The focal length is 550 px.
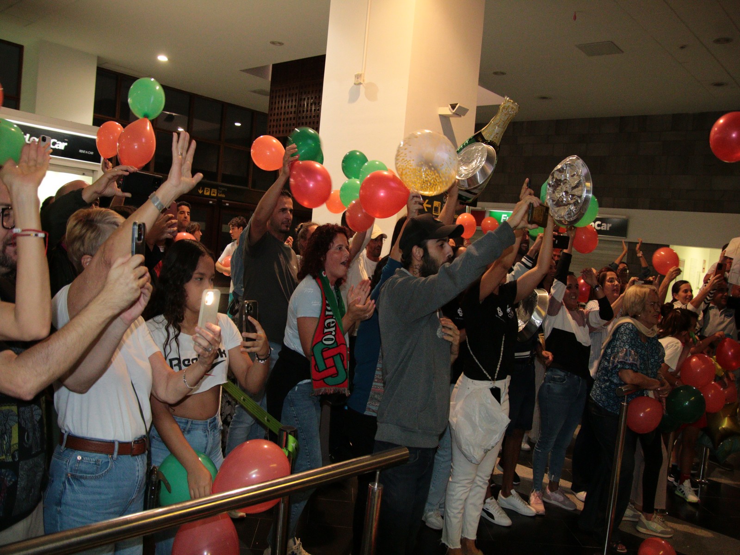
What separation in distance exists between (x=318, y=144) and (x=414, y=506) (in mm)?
2239

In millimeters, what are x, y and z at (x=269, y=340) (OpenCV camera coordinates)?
(-586, 368, 3232)

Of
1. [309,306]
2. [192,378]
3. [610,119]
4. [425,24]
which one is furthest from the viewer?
[610,119]

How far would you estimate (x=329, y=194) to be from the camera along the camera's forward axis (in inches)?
138

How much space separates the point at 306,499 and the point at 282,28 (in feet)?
21.8

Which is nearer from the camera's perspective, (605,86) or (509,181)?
(605,86)

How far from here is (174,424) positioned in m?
1.90

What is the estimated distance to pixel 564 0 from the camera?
5.81m

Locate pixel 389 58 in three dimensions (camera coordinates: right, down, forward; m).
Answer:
(0.16, -1.81, 4.57)

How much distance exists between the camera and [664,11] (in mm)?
5832

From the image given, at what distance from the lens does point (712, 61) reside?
7090 millimetres

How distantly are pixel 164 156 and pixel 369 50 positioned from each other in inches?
326

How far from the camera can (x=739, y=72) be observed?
7414 mm

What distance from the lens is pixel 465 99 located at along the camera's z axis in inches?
200

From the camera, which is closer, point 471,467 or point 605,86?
point 471,467

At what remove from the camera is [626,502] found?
130 inches

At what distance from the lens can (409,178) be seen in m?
3.02

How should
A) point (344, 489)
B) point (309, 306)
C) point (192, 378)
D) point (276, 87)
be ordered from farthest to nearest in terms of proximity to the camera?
point (276, 87) → point (344, 489) → point (309, 306) → point (192, 378)

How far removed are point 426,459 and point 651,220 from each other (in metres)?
9.14

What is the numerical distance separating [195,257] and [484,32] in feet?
19.7

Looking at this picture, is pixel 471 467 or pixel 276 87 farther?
pixel 276 87

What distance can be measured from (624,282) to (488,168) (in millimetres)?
3429

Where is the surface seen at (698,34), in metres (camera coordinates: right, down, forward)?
(3.75, -2.77, 6.34)
